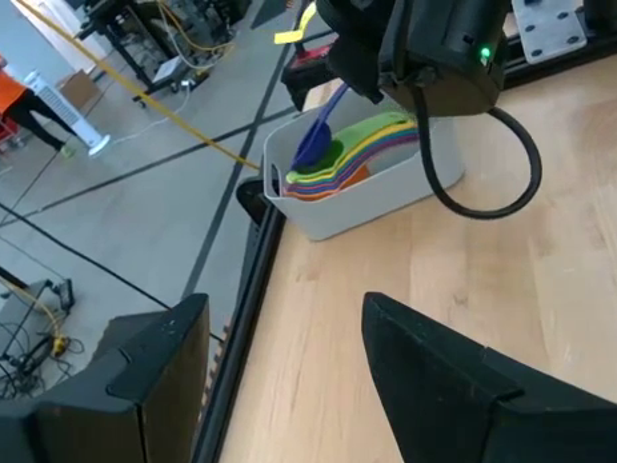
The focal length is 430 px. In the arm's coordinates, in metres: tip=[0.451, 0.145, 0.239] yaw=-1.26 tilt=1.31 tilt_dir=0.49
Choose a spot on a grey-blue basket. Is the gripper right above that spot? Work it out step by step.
Grey-blue basket: pixel (385, 194)
Going straight down, the gripper lands: below the image
Gap right in the image ≈ 0.028 m
Gap up in the image ≈ 0.298 m
Image right, in the arm's axes = (cos(yaw), sin(yaw)) = (cos(-1.26), sin(-1.26)) = (0.306, -0.952)
Image up, in the arm's axes = (-sin(yaw), cos(yaw)) = (0.952, 0.306)
Move = gap right · image right + gap up · image up = 0.028 · (0.306, -0.952) + 0.298 · (0.952, 0.306) = (0.292, 0.065) m
New position = tip + move = (0.451, 0.145) + (0.292, 0.065) = (0.743, 0.210) m
Distance to move = √(0.292² + 0.065²) = 0.299 m
Lined up (within 0.02 m)? 0.299 ≥ 0.02, so no
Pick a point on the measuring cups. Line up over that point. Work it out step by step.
Measuring cups: pixel (351, 150)
Going straight down, the gripper lands: below the image
Gap right in the image ≈ 0.017 m
Gap up in the image ≈ 0.335 m
Image right, in the arm's axes = (cos(yaw), sin(yaw)) = (cos(-1.26), sin(-1.26)) = (0.306, -0.952)
Image up, in the arm's axes = (-sin(yaw), cos(yaw)) = (0.952, 0.306)
Move = gap right · image right + gap up · image up = 0.017 · (0.306, -0.952) + 0.335 · (0.952, 0.306) = (0.324, 0.086) m
New position = tip + move = (0.451, 0.145) + (0.324, 0.086) = (0.775, 0.231) m
Distance to move = √(0.324² + 0.086²) = 0.335 m
Lined up before the move (within 0.02 m)? 0.335 ≥ 0.02, so no
